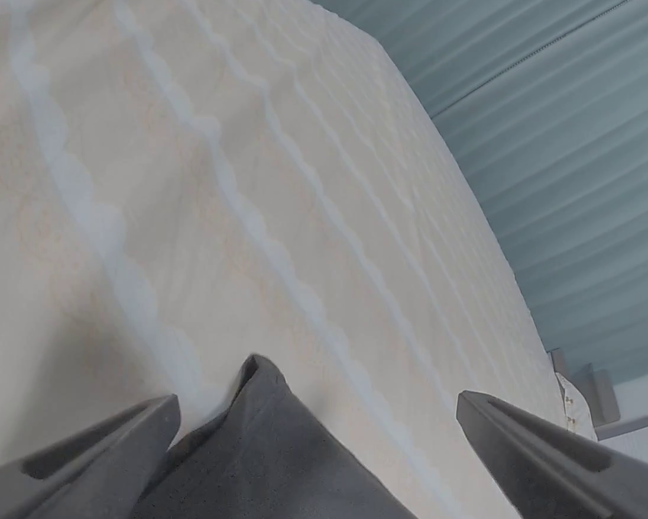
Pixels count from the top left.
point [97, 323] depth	3.5 inches
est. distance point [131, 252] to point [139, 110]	3.1 inches
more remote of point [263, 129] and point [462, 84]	point [462, 84]
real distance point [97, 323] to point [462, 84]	53.9 inches
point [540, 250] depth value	46.9 inches
